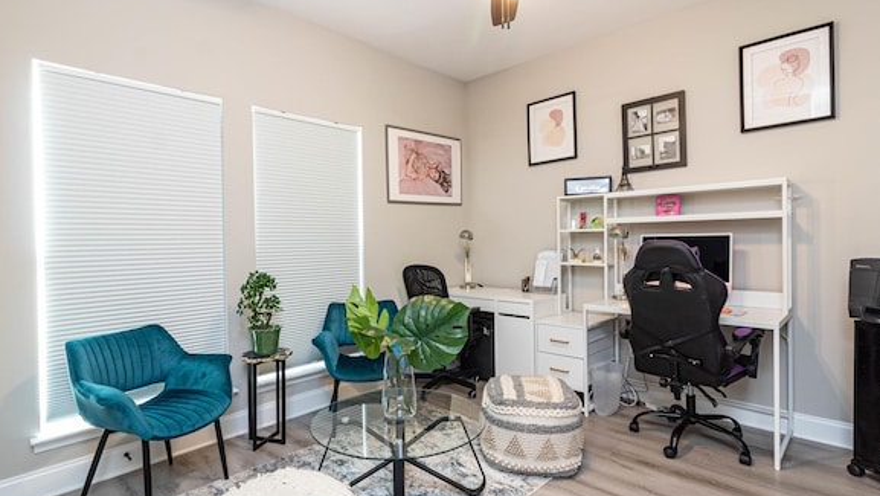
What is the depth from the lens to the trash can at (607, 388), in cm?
330.9
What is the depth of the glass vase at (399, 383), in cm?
212.7
